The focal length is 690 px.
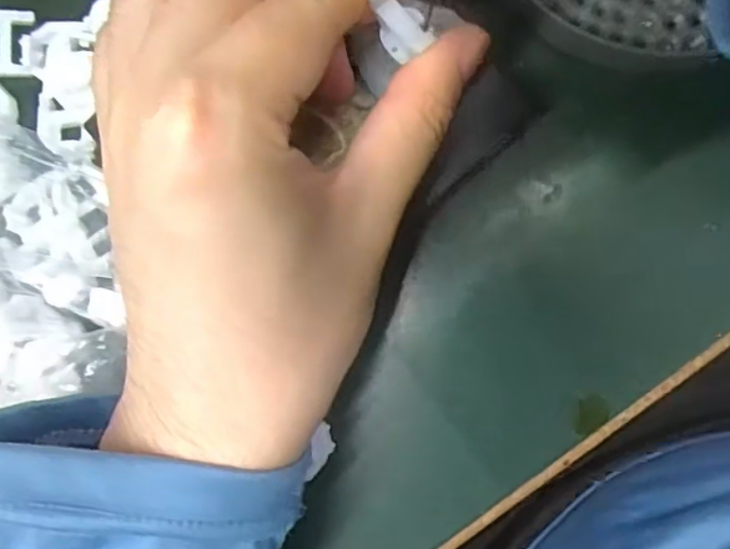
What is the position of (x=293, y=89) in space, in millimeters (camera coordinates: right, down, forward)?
(-15, -39, 144)

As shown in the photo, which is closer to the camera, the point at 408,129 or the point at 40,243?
the point at 408,129

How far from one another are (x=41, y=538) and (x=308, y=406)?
69mm

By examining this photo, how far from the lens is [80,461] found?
0.537 feet

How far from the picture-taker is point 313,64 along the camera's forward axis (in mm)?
150

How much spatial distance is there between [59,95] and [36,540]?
14.1 cm

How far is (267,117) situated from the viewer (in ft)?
0.449

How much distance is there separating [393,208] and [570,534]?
0.783 ft

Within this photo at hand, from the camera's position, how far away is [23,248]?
230 mm

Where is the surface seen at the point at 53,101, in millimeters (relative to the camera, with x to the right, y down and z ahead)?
(-104, -58, 228)

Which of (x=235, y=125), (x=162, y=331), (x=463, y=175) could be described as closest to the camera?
(x=235, y=125)

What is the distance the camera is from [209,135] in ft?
0.423

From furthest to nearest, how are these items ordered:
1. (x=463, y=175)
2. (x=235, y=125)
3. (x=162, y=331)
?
1. (x=463, y=175)
2. (x=162, y=331)
3. (x=235, y=125)

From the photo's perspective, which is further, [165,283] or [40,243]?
[40,243]

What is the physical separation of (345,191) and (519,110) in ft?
0.255

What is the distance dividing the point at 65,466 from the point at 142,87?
0.090 metres

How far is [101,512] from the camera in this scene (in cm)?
15.8

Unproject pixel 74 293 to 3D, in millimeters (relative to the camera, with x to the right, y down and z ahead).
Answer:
(-95, 6, 222)

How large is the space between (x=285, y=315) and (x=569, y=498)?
0.864ft

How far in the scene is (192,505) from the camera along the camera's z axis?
15.8cm

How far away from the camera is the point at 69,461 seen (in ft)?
0.536

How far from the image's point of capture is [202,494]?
0.159 meters

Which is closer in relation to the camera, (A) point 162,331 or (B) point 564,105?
(A) point 162,331
